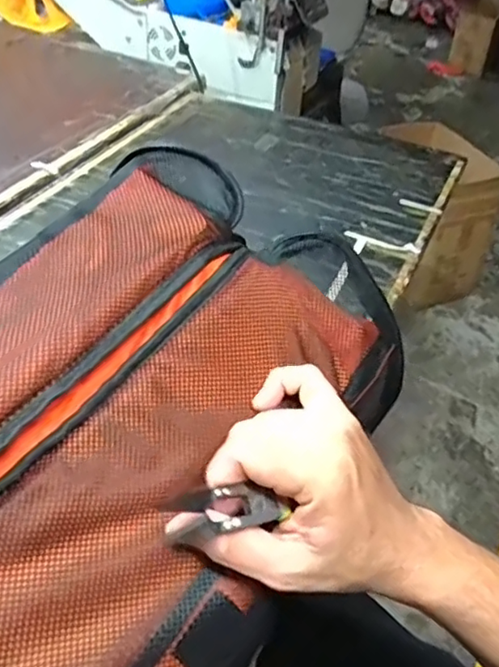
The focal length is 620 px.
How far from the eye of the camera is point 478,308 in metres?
2.074

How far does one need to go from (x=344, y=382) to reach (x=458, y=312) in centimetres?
177.8

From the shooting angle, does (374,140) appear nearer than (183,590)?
No

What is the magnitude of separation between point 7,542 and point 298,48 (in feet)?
4.630

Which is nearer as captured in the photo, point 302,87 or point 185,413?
point 185,413

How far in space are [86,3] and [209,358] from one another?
1.459 meters

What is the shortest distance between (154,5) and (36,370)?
4.636 ft

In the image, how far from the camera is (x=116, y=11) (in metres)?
1.496

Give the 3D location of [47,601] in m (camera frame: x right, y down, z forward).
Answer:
(-0.096, 0.127, 0.298)

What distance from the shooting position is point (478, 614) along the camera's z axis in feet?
1.099

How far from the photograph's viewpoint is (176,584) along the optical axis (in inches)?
12.79

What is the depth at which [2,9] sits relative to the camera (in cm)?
163.6

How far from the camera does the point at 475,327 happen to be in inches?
78.16

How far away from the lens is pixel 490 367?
184.1 centimetres

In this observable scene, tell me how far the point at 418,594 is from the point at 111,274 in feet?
0.830

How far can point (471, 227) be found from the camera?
1.927 m

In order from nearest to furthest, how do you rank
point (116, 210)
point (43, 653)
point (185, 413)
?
point (43, 653)
point (185, 413)
point (116, 210)

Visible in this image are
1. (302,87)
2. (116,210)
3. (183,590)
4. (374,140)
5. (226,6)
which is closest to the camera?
(183,590)

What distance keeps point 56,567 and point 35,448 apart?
58 millimetres

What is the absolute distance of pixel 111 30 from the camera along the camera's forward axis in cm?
153.7

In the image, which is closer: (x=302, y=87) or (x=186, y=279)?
(x=186, y=279)

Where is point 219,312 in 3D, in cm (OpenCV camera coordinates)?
(-1.8, -1.3, 38.1)

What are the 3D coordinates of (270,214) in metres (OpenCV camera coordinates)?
(0.035, -0.194, 1.005)
